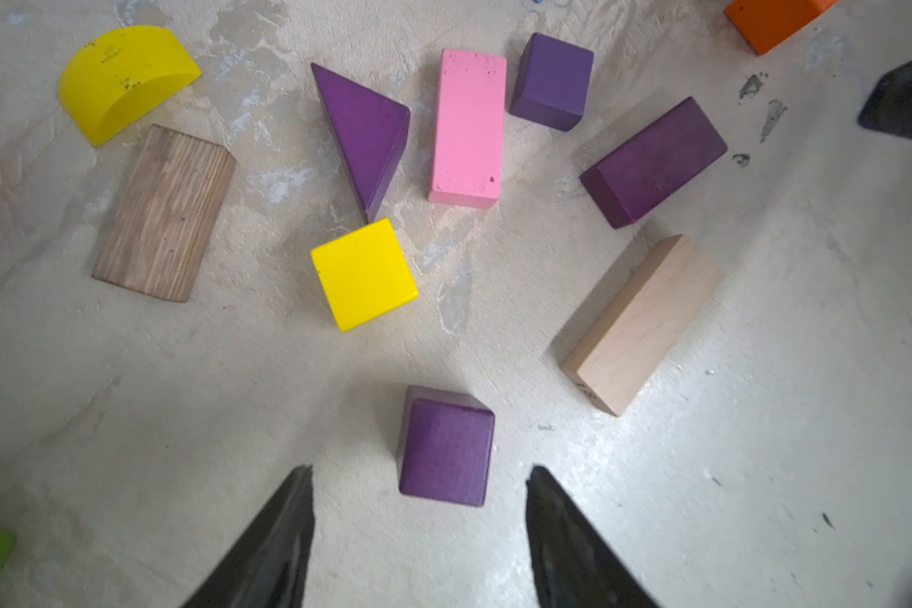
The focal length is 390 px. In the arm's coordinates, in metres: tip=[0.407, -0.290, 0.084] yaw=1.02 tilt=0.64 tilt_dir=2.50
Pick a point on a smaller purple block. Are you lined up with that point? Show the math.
Smaller purple block: pixel (550, 79)
Going straight down, the gripper lands at: (415, 443)
Offset right in the picture ~ 0.059 m
Offset up in the picture ~ 0.136 m
Picture right, in the arm's axes = (cos(yaw), sin(yaw)) = (cos(1.02), sin(1.02)) = (0.523, 0.852)
Picture up, in the arm's axes = (-sin(yaw), cos(yaw)) = (-0.852, 0.523)
Move = offset right * picture right + offset up * picture up = 0.059 * (0.523, 0.852) + 0.136 * (-0.852, 0.523) = (-0.085, 0.121) m
Goal = tip + move = (0.407, -0.290) + (-0.085, 0.121) = (0.322, -0.169) m
Length of the move = sqrt((-0.085)**2 + 0.121**2) = 0.148 m
Lined up (within 0.02 m)? 0.148 >= 0.02, so no
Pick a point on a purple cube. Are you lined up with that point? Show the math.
Purple cube: pixel (446, 450)
Going straight down, the gripper lands at: (415, 443)
Offset right in the picture ~ 0.010 m
Offset up in the picture ~ -0.003 m
Picture right, in the arm's axes = (cos(yaw), sin(yaw)) = (cos(1.02), sin(1.02)) = (0.523, 0.852)
Picture up, in the arm's axes = (-sin(yaw), cos(yaw)) = (-0.852, 0.523)
Move = offset right * picture right + offset up * picture up = 0.010 * (0.523, 0.852) + (-0.003) * (-0.852, 0.523) = (0.008, 0.007) m
Goal = tip + move = (0.407, -0.290) + (0.008, 0.007) = (0.415, -0.283) m
Length of the move = sqrt(0.008**2 + 0.007**2) = 0.011 m
Lined up (within 0.02 m)? 0.011 < 0.02, so yes
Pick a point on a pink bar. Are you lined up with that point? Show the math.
Pink bar: pixel (468, 128)
Going straight down, the gripper lands at: (415, 443)
Offset right in the picture ~ 0.023 m
Offset up in the picture ~ 0.112 m
Picture right, in the arm's axes = (cos(yaw), sin(yaw)) = (cos(1.02), sin(1.02)) = (0.523, 0.852)
Picture up, in the arm's axes = (-sin(yaw), cos(yaw)) = (-0.852, 0.523)
Move = offset right * picture right + offset up * picture up = 0.023 * (0.523, 0.852) + 0.112 * (-0.852, 0.523) = (-0.083, 0.078) m
Goal = tip + move = (0.407, -0.290) + (-0.083, 0.078) = (0.324, -0.212) m
Length of the move = sqrt((-0.083)**2 + 0.078**2) = 0.114 m
Lined up (within 0.02 m)? 0.114 >= 0.02, so no
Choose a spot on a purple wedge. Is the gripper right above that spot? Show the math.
Purple wedge: pixel (366, 132)
Going straight down, the gripper lands at: (415, 443)
Offset right in the picture ~ -0.019 m
Offset up in the picture ~ 0.101 m
Picture right, in the arm's axes = (cos(yaw), sin(yaw)) = (cos(1.02), sin(1.02)) = (0.523, 0.852)
Picture up, in the arm's axes = (-sin(yaw), cos(yaw)) = (-0.852, 0.523)
Move = offset right * picture right + offset up * picture up = -0.019 * (0.523, 0.852) + 0.101 * (-0.852, 0.523) = (-0.096, 0.037) m
Goal = tip + move = (0.407, -0.290) + (-0.096, 0.037) = (0.311, -0.253) m
Length of the move = sqrt((-0.096)**2 + 0.037**2) = 0.103 m
Lined up (within 0.02 m)? 0.103 >= 0.02, so no
